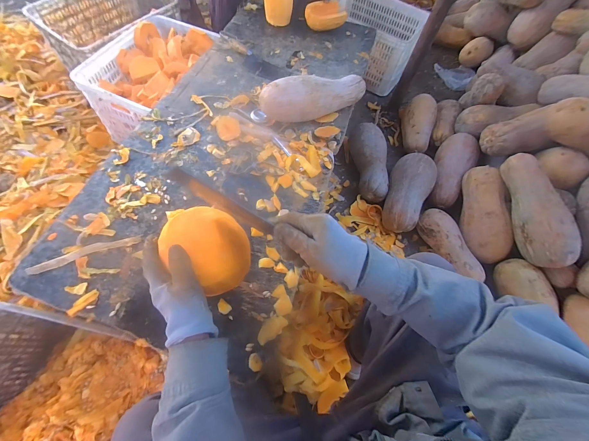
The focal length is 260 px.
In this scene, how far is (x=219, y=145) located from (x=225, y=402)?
25.63 inches

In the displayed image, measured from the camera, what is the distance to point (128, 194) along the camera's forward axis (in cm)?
67.2

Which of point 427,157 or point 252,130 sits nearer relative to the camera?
point 252,130

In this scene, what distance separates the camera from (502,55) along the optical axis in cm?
141.8

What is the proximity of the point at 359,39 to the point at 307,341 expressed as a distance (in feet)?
4.010

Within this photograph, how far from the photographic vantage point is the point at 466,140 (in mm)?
1064

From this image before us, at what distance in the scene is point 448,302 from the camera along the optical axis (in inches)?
12.81

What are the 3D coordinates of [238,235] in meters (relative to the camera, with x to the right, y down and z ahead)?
(-0.091, 0.024, 0.417)

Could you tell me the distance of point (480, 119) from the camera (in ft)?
3.657

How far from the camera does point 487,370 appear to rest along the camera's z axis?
27.2 centimetres

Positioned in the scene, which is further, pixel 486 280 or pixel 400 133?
pixel 400 133

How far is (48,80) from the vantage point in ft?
3.881

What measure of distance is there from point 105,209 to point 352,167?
920mm

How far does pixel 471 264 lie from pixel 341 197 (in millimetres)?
524

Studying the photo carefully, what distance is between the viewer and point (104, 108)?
94.4cm

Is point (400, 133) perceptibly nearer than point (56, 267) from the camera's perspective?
No

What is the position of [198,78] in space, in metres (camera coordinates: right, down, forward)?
(-0.342, -0.506, 0.915)

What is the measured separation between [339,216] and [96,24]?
57.60 inches

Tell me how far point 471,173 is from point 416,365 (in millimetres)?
854

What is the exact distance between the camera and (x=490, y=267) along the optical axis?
0.922 metres

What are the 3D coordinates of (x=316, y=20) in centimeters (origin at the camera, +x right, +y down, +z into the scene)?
(8.9, -82.8, 106.2)

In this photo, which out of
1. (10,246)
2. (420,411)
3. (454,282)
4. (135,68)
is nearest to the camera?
(454,282)

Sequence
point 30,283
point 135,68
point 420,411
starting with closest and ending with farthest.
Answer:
1. point 420,411
2. point 30,283
3. point 135,68
